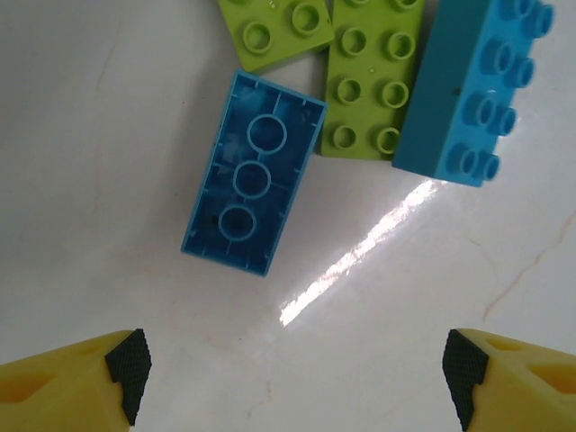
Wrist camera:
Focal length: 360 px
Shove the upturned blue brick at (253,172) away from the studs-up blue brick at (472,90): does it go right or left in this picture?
Left.
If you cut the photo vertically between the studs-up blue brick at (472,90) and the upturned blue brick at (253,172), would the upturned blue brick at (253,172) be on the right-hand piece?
No.
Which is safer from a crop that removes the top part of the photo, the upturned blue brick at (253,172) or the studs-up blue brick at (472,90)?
The upturned blue brick.
